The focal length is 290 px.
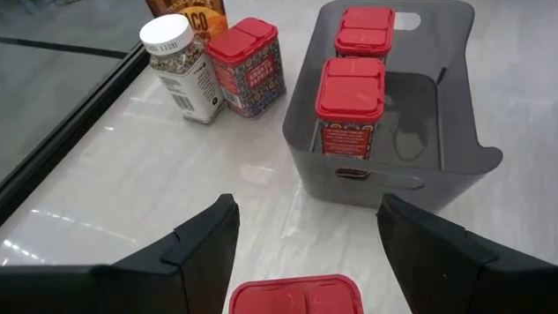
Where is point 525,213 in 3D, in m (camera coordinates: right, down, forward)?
(0.212, 0.048, 0.241)

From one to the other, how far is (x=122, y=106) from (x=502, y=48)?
20.33 inches

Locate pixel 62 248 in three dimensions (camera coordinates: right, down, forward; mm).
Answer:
(-217, 91, 283)

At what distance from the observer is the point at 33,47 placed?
2.29 m

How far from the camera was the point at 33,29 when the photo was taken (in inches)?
96.99

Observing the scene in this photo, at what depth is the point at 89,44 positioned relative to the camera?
2202 mm

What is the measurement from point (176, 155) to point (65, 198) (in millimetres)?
131

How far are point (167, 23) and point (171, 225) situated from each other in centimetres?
20.2

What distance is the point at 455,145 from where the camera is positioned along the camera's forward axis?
269 mm

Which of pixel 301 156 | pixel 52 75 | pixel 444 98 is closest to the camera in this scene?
pixel 301 156

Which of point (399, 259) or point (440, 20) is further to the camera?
point (440, 20)

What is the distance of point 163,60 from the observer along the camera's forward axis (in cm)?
28.5

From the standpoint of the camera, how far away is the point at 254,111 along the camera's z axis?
0.34 metres

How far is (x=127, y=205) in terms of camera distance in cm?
30.3

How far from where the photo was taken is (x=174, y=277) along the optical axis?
0.06 metres

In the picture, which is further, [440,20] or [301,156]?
[440,20]

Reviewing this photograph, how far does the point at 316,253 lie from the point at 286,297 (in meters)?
0.12
